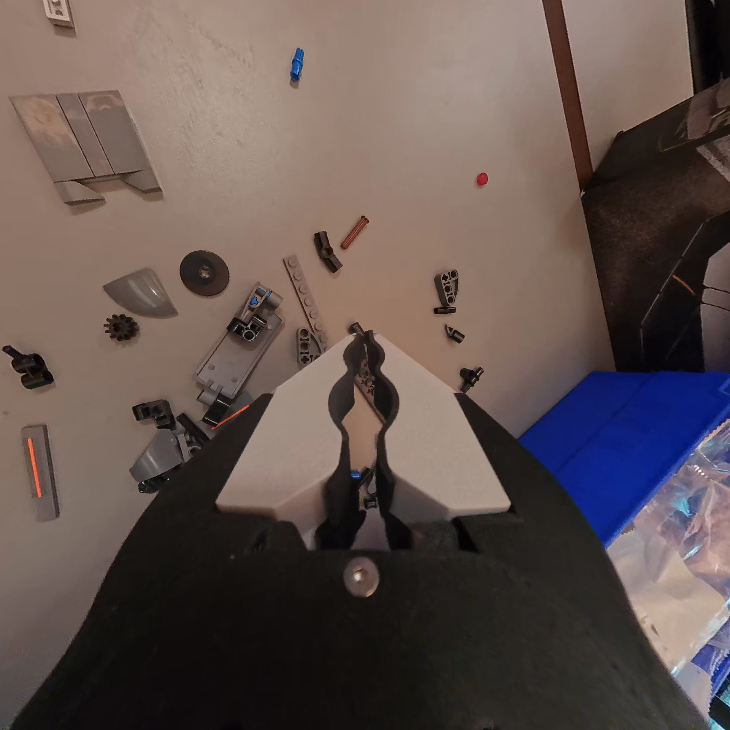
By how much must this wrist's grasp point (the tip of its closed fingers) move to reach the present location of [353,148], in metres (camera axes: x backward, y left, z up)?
(-0.037, 0.007, 0.119)

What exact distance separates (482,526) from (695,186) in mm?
281

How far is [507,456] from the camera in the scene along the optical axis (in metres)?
0.075

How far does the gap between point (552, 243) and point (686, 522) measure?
0.683 ft

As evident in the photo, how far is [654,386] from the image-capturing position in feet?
0.762

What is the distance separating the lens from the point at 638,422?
21.3 centimetres

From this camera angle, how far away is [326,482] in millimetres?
68

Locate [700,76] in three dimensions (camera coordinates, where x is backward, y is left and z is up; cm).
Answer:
(-73.9, -80.9, 69.7)

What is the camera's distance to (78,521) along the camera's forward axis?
16.1 cm

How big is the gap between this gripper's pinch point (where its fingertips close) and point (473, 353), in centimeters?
12.3

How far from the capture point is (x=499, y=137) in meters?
0.226

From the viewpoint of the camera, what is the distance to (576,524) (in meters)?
0.061

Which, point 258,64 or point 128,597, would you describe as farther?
point 258,64

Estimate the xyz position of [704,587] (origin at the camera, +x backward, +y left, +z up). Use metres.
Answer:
(-0.160, -0.178, -0.116)

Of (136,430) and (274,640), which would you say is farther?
(136,430)

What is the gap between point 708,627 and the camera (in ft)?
0.522

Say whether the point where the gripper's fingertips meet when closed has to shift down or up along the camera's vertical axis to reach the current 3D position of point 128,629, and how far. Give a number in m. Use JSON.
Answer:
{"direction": "down", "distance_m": 0.054}

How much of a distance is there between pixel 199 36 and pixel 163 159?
6.5cm

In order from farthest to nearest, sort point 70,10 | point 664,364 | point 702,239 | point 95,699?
point 664,364, point 702,239, point 70,10, point 95,699

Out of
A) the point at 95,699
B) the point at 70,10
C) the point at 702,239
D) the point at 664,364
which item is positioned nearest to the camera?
the point at 95,699

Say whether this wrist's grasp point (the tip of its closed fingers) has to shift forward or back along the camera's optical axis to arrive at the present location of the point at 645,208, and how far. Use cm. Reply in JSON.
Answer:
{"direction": "forward", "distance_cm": 7.5}

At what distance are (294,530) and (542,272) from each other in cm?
27.8

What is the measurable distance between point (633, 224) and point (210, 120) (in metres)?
0.301

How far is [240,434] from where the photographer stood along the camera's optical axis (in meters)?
0.080

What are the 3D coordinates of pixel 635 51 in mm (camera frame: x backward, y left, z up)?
(-263, -232, 269)

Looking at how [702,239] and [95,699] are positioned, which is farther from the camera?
[702,239]

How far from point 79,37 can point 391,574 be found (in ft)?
0.801
